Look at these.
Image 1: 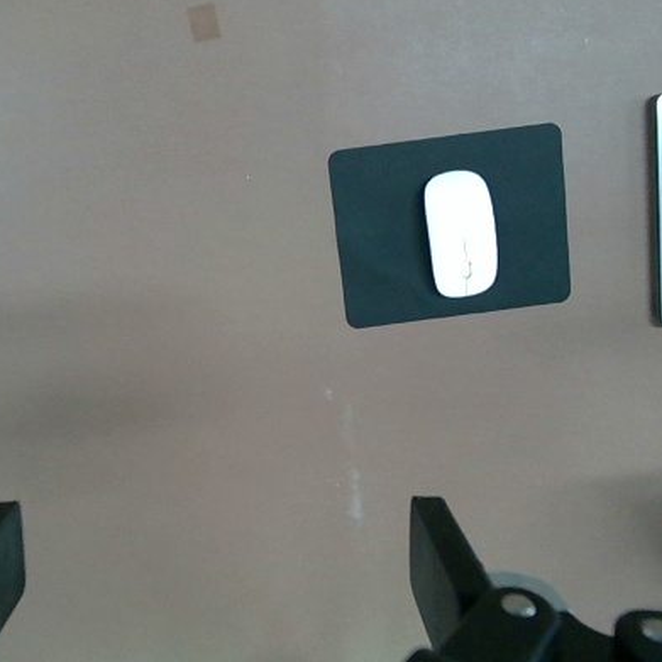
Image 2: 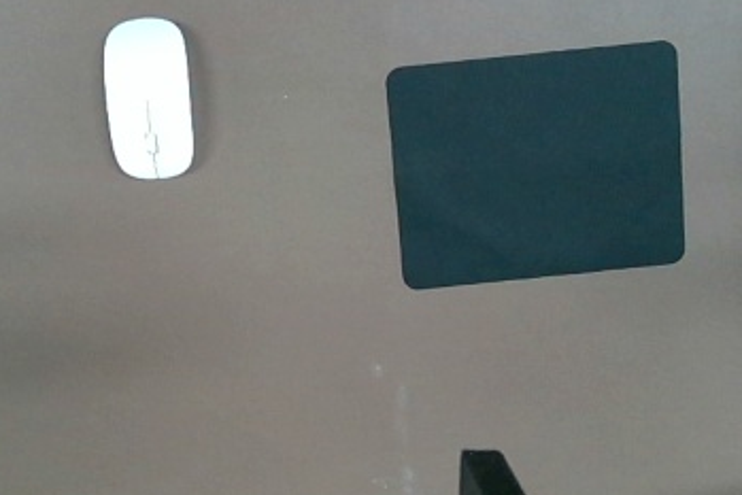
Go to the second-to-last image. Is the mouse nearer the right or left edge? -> right
